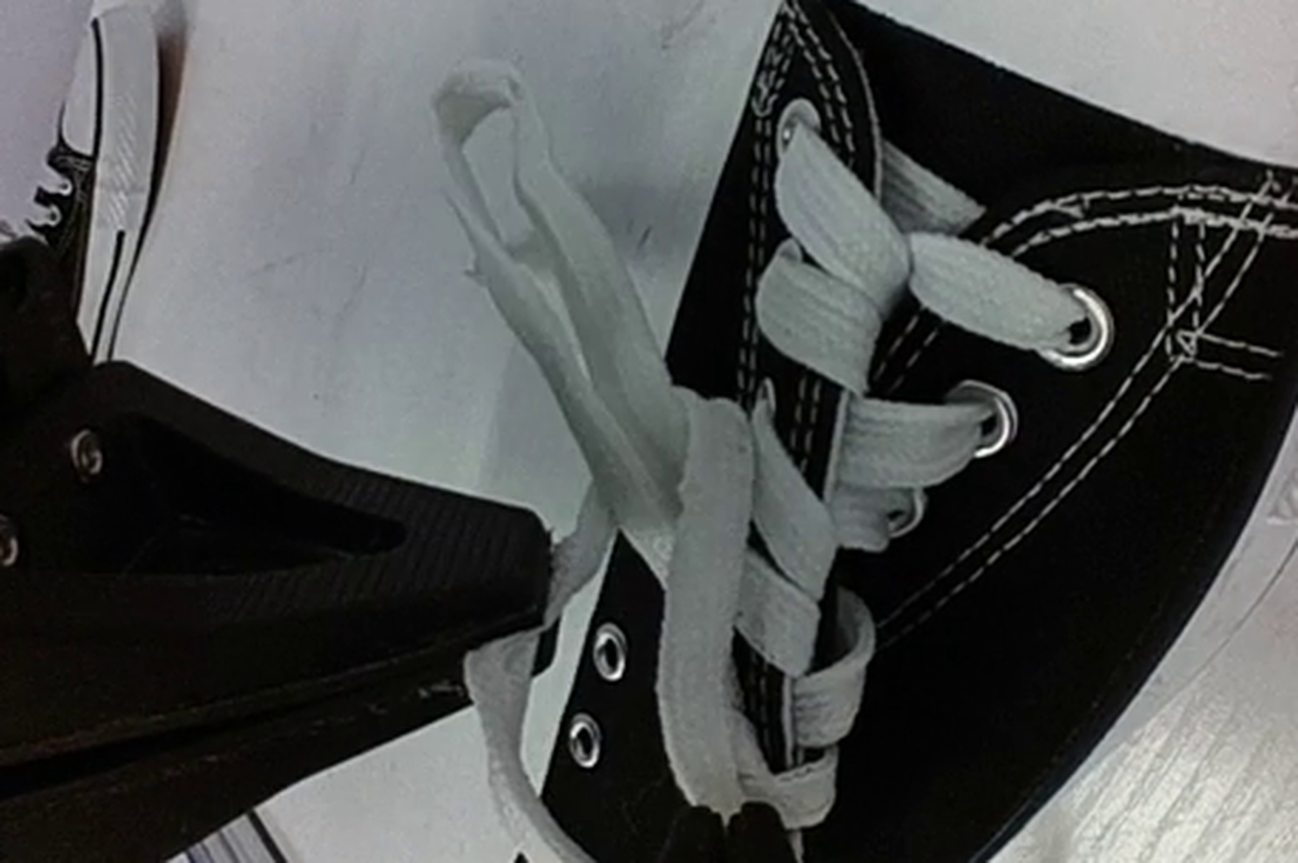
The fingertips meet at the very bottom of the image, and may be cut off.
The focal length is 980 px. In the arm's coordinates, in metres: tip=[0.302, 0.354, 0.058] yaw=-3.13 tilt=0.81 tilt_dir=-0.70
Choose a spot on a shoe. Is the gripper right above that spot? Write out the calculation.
Shoe: pixel (1046, 288)
Spot straight below the gripper: (841, 783)
Gap right in the image: about 0.023 m
Gap up in the image: about 0.057 m
Image right, in the arm's axes = (cos(yaw), sin(yaw)) = (cos(-3.13), sin(-3.13)) = (-1.000, -0.012)
Image up, in the arm's axes = (-sin(yaw), cos(yaw)) = (0.012, -1.000)
Move = gap right * image right + gap up * image up = 0.023 * (-1.000, -0.012) + 0.057 * (0.012, -1.000) = (-0.022, -0.057) m
Goal = tip + move = (0.302, 0.354) + (-0.022, -0.057) = (0.280, 0.297) m
Length of the move = sqrt((-0.022)^2 + (-0.057)^2) = 0.061 m
Lined up (within 0.02 m)? 0.061 >= 0.02, so no
